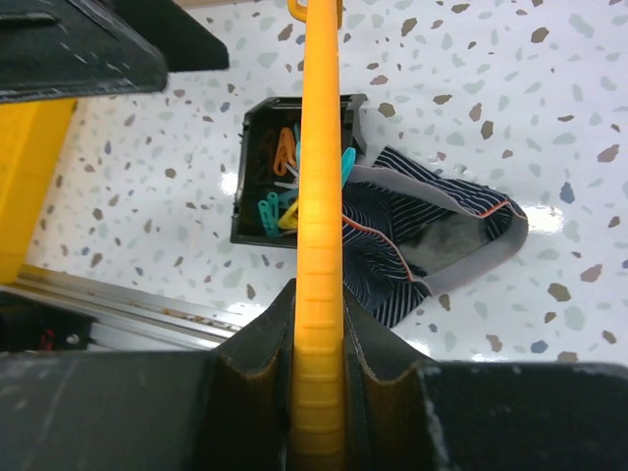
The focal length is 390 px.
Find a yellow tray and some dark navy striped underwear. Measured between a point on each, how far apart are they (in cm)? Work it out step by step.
Yellow tray: pixel (33, 128), depth ≈ 54.2 cm
Dark navy striped underwear: pixel (424, 233), depth ≈ 41.7 cm
Gap in the image plane ≈ 54.2 cm
Depth gap = 54.2 − 41.7 = 12.5 cm
Total distance = √(gap in the image plane² + depth gap²) = √(54.2² + 12.5²) = 55.6 cm
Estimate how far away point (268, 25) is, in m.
0.506
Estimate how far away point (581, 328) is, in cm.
37.3
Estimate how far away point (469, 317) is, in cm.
40.4
